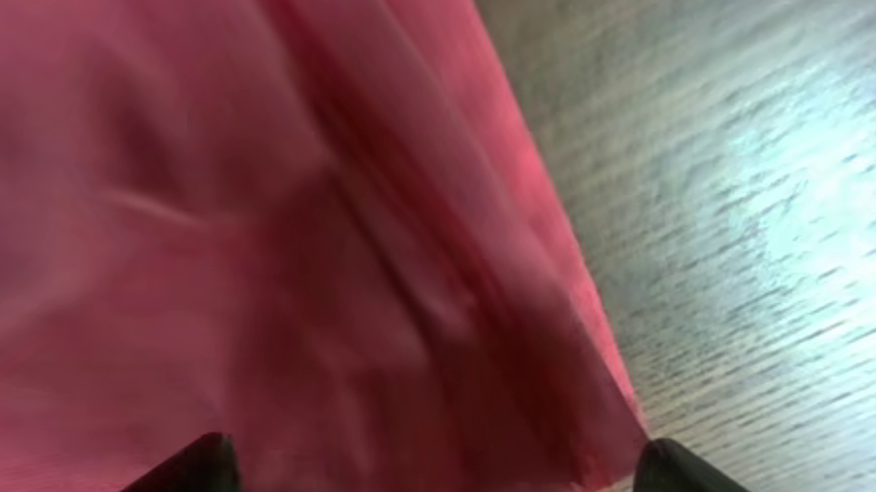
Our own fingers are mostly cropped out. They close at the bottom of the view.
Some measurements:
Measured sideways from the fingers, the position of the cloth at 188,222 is 0.036 m to the left.
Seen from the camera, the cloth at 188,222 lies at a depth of 0.095 m.
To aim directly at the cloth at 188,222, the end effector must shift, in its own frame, up.
